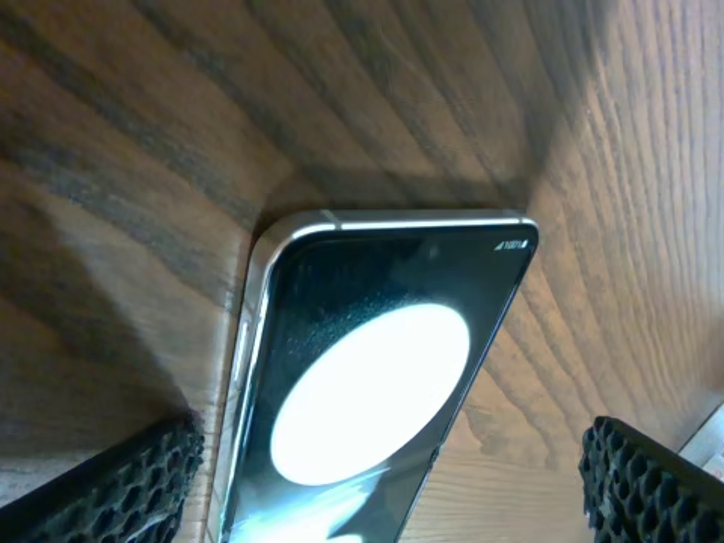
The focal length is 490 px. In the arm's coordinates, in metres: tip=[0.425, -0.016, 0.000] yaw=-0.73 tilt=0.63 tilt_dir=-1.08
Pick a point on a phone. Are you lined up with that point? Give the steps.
Phone: at (379, 291)
Where the gripper would land if lowered vertically: (339, 391)
Error right in the picture ≈ 0.010 m
Error up in the picture ≈ 0.023 m
Picture right, in the arm's axes = (cos(yaw), sin(yaw)) = (cos(-0.73), sin(-0.73)) = (0.745, -0.667)
Picture up, in the arm's axes = (-sin(yaw), cos(yaw)) = (0.667, 0.745)
Move = error right × picture right + error up × picture up = 0.010 × (0.745, -0.667) + 0.023 × (0.667, 0.745) = (0.023, 0.010) m
New position = tip + move = (0.425, -0.016) + (0.023, 0.010) = (0.448, -0.006) m
Length of the move = √(0.023² + 0.010²) = 0.025 m
Lined up (within 0.02 m)? 0.025 ≥ 0.02, so no
